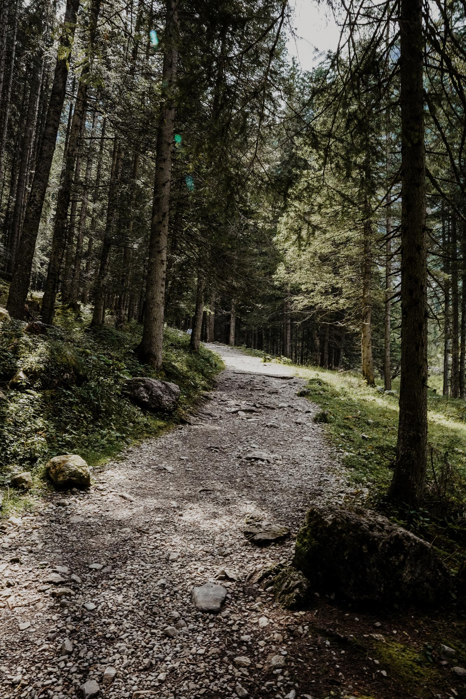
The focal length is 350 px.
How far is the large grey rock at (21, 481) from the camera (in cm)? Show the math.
Edges: (11, 480), (32, 480)
Actual size ≈ 27.5 cm
Size in the image = 32 - 11 = 21 px
Distance from the camera = focal length · actual size / size in the image = 350 · 27.5 / 21 = 458.3 cm
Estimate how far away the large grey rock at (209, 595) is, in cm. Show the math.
Edges: (191, 593), (226, 593)
Actual size ≈ 33.2 cm
Size in the image = 226 - 191 = 35 px
Distance from the camera = focal length · actual size / size in the image = 350 · 33.2 / 35 = 332.0 cm
